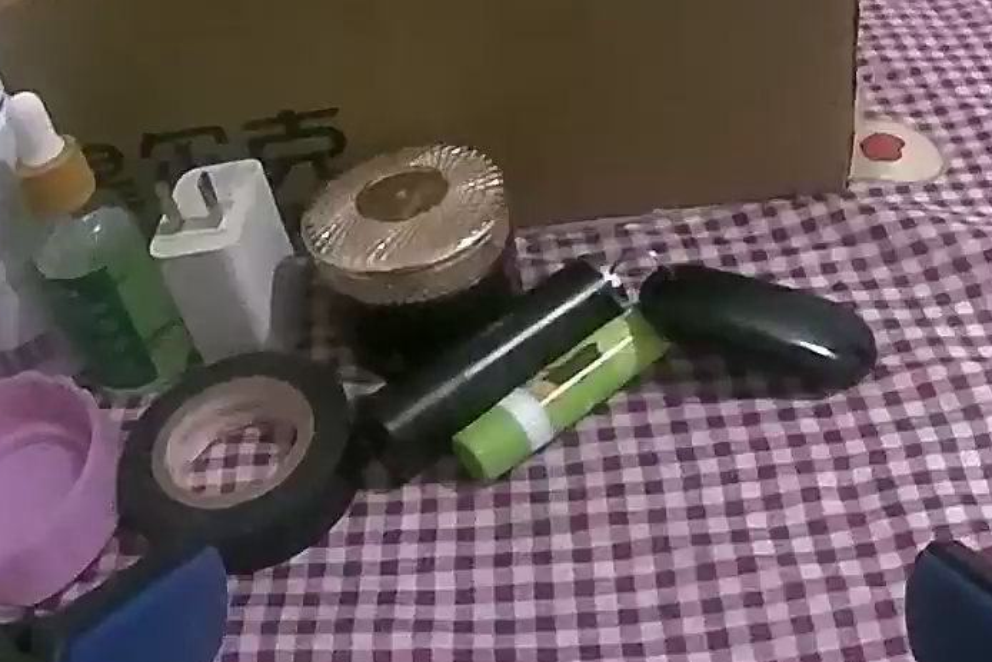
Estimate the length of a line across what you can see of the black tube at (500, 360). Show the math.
True size ≈ 7.9 cm
Edge pixels: (364, 451), (617, 283)
Size in pixels = √((617 - 364)² + (451 - 283)²) = 304 px
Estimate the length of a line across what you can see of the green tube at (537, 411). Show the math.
True size ≈ 6.1 cm
Edge pixels: (465, 465), (651, 327)
Size in pixels = √((651 - 465)² + (465 - 327)²) = 232 px
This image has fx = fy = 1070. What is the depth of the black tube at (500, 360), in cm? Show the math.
Distance from the camera = focal length · true size / size in pixels = 1070 · 7.9 / 304 = 27.8 cm
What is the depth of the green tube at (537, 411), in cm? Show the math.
Distance from the camera = focal length · true size / size in pixels = 1070 · 6.1 / 232 = 28.1 cm
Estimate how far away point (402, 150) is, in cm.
32.2
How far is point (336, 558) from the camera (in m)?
0.255
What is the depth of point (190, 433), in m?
0.288
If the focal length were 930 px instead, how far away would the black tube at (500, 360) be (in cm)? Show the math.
Distance from the camera = focal length · true size / size in pixels = 930 · 7.9 / 304 = 24.2 cm
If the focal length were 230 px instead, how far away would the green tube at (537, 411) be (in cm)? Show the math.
Distance from the camera = focal length · true size / size in pixels = 230 · 6.1 / 232 = 6.0 cm
